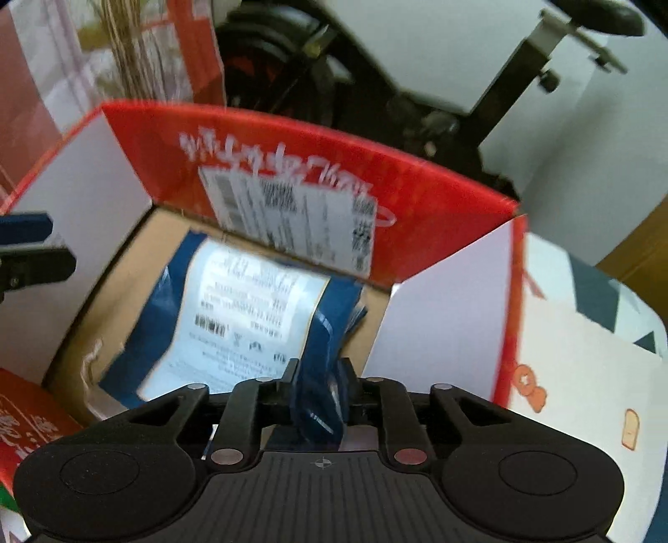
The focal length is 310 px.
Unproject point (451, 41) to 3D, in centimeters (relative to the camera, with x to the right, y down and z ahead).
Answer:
(36.0, -68.6, 58.7)

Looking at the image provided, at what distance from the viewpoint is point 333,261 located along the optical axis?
0.232 meters

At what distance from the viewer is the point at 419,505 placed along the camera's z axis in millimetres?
42

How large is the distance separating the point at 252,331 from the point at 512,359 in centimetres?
14.1

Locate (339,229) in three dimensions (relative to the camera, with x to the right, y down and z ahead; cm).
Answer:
(1.3, -4.1, 20.0)

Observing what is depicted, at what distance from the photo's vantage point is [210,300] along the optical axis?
193 millimetres

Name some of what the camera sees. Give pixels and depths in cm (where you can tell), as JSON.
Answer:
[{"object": "white label", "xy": [242, 301], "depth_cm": 18.8}, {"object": "open red box", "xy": [138, 125], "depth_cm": 18.1}, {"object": "patterned cloth", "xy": [595, 295]}]

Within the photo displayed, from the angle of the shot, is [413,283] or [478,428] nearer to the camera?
[478,428]

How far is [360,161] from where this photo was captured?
5.97 inches

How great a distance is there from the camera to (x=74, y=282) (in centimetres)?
20.9

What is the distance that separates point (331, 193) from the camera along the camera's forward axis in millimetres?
178

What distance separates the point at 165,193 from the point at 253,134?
13.2 centimetres

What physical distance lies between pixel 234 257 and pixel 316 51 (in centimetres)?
61.4

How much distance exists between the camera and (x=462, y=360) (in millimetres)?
127

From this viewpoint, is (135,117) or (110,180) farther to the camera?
(110,180)

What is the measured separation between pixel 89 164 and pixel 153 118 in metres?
0.075

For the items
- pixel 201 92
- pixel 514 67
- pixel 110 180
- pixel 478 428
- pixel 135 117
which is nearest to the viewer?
pixel 478 428

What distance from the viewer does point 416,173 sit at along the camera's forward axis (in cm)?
14.4
